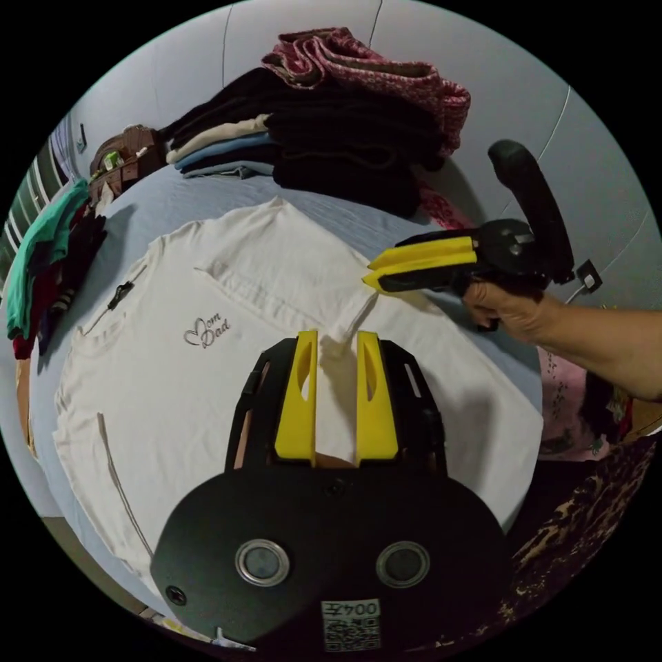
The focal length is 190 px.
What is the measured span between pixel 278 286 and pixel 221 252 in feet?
0.373

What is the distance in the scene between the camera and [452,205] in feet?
1.287

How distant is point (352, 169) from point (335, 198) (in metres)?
0.066

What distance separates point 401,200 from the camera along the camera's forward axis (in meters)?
0.292

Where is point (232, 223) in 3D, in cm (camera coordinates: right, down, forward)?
(-16.6, -18.7, 26.2)

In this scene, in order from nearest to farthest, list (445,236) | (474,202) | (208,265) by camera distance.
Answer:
1. (445,236)
2. (208,265)
3. (474,202)

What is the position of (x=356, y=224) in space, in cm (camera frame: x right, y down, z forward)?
(3.7, -18.8, 29.3)

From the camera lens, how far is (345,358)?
206 mm

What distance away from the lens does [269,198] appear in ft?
0.988

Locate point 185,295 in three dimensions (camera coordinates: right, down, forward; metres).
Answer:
(-0.197, -0.055, 0.210)

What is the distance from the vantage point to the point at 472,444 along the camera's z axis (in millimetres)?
181

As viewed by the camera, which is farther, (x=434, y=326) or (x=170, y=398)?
(x=434, y=326)

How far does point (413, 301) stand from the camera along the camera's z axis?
0.799 feet

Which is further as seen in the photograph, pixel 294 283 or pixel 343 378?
pixel 294 283

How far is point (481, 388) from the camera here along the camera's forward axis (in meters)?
0.209

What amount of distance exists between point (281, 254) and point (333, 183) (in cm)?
19.4

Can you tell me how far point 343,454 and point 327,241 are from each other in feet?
0.890

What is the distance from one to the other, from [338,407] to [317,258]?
19.0 cm

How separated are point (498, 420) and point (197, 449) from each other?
1.209ft

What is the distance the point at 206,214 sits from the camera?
0.277 m

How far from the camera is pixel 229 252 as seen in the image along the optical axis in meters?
0.240

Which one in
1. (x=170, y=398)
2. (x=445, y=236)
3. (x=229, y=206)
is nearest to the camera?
(x=170, y=398)

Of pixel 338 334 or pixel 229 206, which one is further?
pixel 229 206
